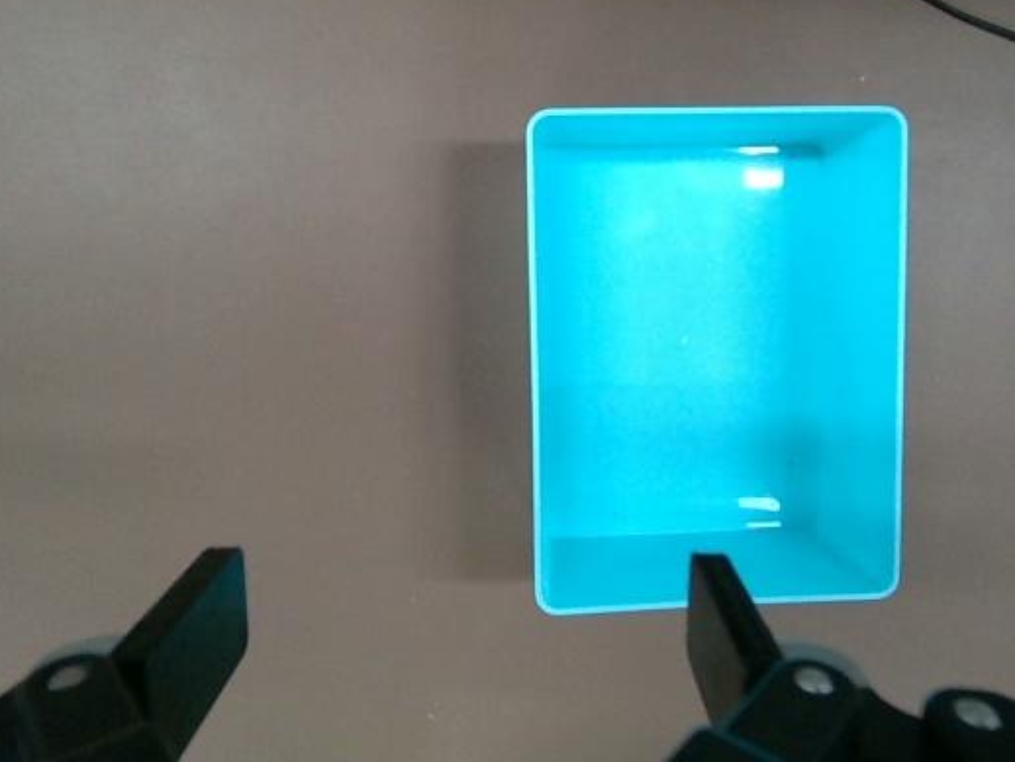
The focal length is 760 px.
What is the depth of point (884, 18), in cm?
56.8
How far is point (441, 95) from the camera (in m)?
0.556
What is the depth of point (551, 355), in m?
0.573
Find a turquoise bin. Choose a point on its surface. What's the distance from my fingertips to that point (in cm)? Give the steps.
Where the fingertips would meet: pixel (474, 570), depth ~ 16.4 cm
Turquoise bin: pixel (718, 251), depth ~ 57.3 cm
Forward = object depth - fingertip depth = 57.3 - 16.4 = 40.9 cm
Right of the fingertips ~ 15.7 cm
Down from the fingertips ~ -9.2 cm
Distance = sqrt(forward**2 + right**2 + down**2) = sqrt(40.9**2 + 15.7**2 + (-9.2)**2) = 44.8 cm
